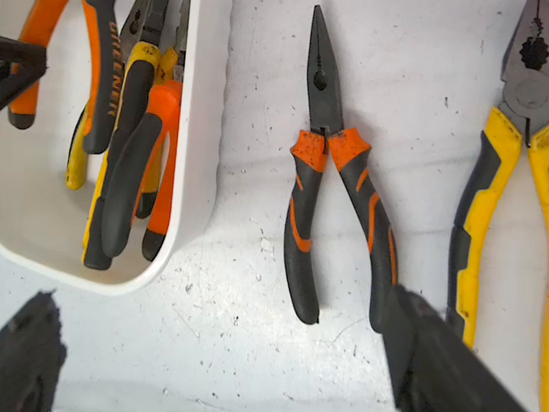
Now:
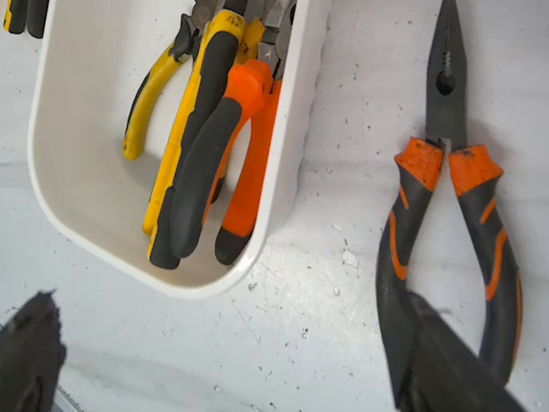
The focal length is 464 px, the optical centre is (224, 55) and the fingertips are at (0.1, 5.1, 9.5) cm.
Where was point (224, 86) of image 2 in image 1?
[145, 105]
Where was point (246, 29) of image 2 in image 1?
[161, 57]
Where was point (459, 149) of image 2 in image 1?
[335, 133]
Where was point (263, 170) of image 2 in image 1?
[174, 169]
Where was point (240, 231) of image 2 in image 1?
[161, 229]
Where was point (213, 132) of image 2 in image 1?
[136, 145]
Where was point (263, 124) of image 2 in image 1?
[175, 130]
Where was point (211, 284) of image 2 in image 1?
[138, 277]
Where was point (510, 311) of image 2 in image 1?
[386, 260]
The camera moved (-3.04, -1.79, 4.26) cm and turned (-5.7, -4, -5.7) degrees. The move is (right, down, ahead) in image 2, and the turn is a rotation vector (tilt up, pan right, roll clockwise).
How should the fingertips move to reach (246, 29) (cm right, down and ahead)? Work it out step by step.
In image 1: (161, 57)
Lens distortion: small
Without the rotation = (161, 57) rotated by (5.7, 4, 5.7) degrees = (196, 6)
Shift in x = 196 − 246 = -50 px
Pixels from centre = 196 − 224 = -28 px
Depth = (focal length × move right − pixels from centre × move ahead) / shift = (464 × (-3.04) − (-28) × 4.26) / (-50) = (-1410.56 − (-119.28)) / (-50) = -1291.28 / (-50) = 25.8 cm
Right of the camera = (x − centre x) × depth / focal length = (246 − 224) × 25.8 / 464 = 1.2 cm
Down from the camera = (y − centre y) × depth / focal length = (29 − 55) × 25.8 / 464 = -1.4 cm
Offset = (right, down, depth) − fingertips = (1.2, -1.4, 25.8) − (0.1, 5.1, 9.5) = (1.1, -6.5, 16.3) cm
Would the fingertips close on that exact spot? no
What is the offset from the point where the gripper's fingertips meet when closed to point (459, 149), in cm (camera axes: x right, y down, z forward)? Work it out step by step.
In image 1: (335, 133)
Lens distortion: small
Without the rotation = (335, 133) rotated by (5.7, 4, 5.7) degrees = (362, 99)
Shift in x = 362 − 459 = -97 px
Pixels from centre = 362 − 224 = 138 px
Depth = (focal length × move right − pixels from centre × move ahead) / shift = (464 × (-3.04) − 138 × 4.26) / (-97) = (-1410.56 − 587.88) / (-97) = -1998.44 / (-97) = 20.6 cm
Right of the camera ≈ 10.5 cm
Down from the camera ≈ 3.9 cm
Offset = (right, down, depth) − fingertips = (10.5, 3.9, 20.6) − (0.1, 5.1, 9.5) = (10.4, -1.2, 11.1) cm
Would the fingertips close on that exact spot? no
